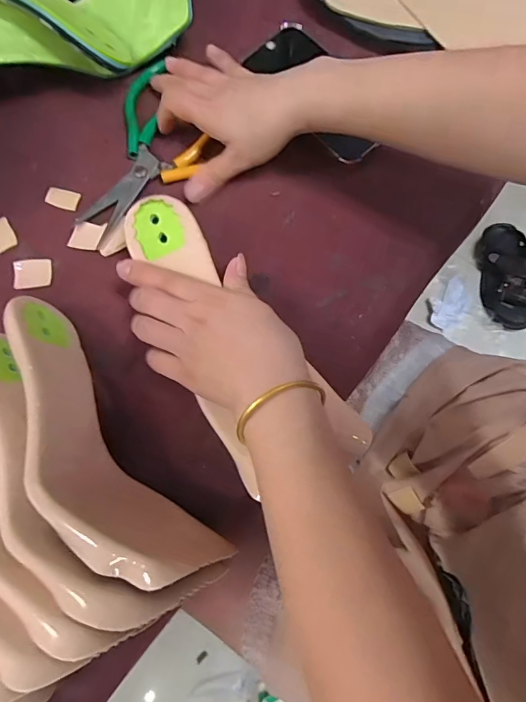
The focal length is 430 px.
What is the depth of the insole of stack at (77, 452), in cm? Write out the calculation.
Edge pixels: (9, 302), (201, 569)
Real size ~ 21.9 cm
Size in pixels = sqrt((201 - 9)**2 + (569 - 302)**2) = 329 px
Depth = focal length * real size / size in pixels = 430 * 21.9 / 329 = 28.6 cm
